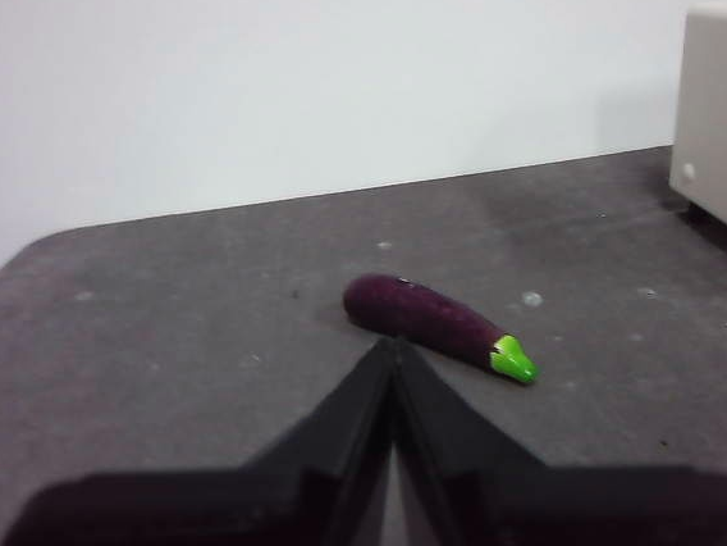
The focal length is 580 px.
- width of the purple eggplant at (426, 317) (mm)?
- roughly 39 millimetres
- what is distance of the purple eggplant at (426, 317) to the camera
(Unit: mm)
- roughly 419 millimetres
